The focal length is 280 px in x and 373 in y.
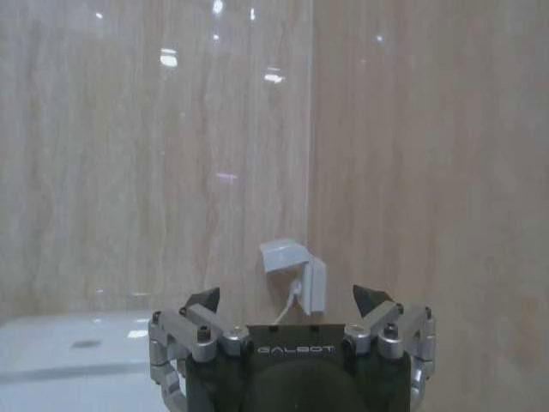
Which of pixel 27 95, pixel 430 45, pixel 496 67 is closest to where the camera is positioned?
pixel 496 67

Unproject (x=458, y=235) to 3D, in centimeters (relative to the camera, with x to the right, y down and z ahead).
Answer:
(19.7, 2.0, 29.8)

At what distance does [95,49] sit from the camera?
27.21 inches

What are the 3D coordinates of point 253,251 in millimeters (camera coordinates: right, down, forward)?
(-63, 82, 745)

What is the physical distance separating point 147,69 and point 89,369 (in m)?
0.541

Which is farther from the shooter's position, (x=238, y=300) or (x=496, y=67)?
(x=238, y=300)

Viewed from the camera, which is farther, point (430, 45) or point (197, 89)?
point (197, 89)

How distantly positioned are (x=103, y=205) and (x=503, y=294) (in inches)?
30.23

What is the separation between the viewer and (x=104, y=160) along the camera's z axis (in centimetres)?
68.1

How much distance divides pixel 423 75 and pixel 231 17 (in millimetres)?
580

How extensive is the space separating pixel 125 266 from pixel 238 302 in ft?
0.949

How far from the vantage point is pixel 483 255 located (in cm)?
26.9

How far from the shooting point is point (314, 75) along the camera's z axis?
76.8 centimetres

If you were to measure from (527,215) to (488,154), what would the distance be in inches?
2.26

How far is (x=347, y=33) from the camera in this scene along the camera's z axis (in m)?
0.577

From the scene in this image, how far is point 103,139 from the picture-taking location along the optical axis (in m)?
0.683

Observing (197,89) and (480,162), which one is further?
(197,89)

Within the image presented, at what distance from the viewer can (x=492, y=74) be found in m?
0.265

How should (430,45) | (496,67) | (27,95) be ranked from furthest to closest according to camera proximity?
(27,95) > (430,45) > (496,67)

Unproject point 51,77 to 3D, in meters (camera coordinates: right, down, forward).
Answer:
(-0.548, -0.243, 0.669)

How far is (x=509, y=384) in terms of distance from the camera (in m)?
0.241

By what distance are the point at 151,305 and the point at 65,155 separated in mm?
341

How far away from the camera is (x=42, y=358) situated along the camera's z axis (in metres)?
0.438
